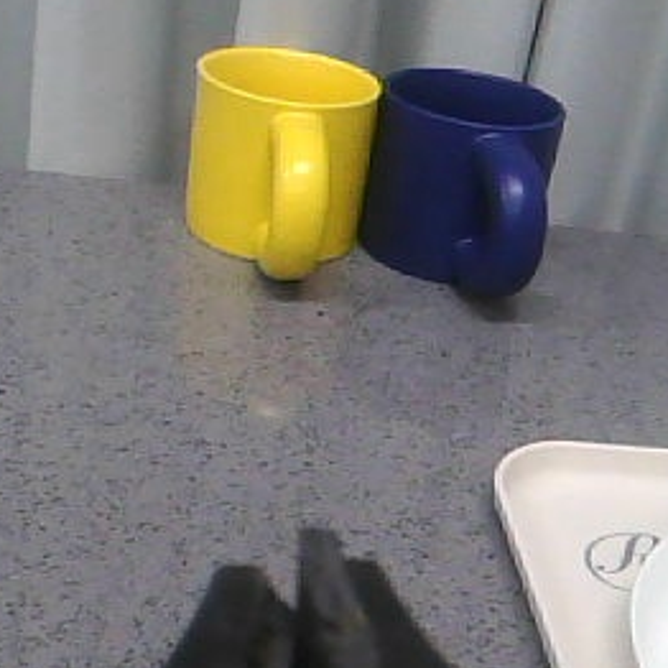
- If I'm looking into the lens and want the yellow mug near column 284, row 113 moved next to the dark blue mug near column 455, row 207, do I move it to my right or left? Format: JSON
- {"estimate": "left"}
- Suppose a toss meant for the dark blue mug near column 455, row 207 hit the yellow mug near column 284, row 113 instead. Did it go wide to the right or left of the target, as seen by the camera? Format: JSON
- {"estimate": "left"}
